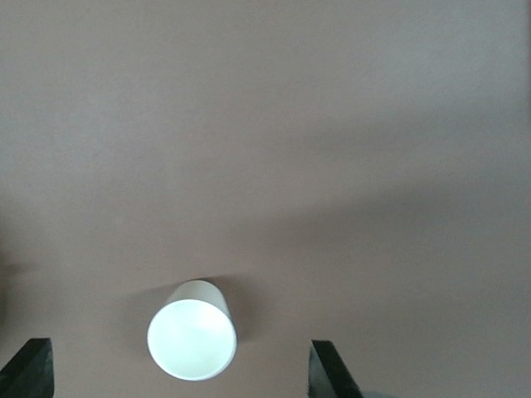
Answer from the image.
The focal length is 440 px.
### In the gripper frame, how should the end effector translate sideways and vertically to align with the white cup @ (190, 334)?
left by 0.6 centimeters, down by 7.6 centimeters

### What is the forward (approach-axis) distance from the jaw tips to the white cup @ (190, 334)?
approximately 21.5 centimeters

